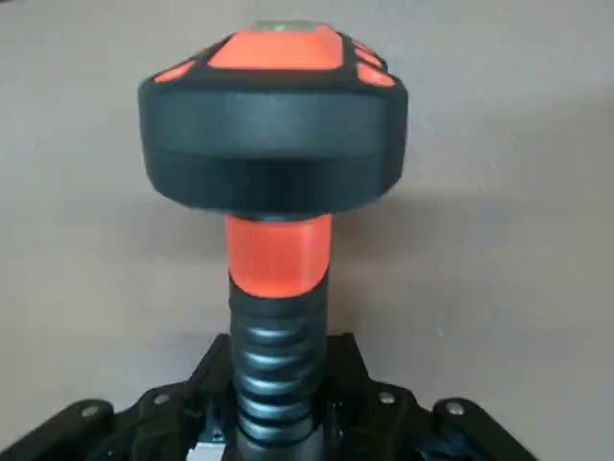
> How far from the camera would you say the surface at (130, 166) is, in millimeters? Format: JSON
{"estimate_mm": 173}
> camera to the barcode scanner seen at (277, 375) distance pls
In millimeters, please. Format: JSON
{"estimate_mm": 101}
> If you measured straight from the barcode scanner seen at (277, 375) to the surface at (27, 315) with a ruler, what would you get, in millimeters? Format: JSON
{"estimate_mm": 161}
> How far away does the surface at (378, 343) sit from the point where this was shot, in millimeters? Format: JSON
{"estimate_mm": 185}
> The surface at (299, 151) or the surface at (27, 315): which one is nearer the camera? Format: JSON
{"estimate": "surface at (299, 151)"}
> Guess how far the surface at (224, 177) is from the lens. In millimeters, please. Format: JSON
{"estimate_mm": 73}
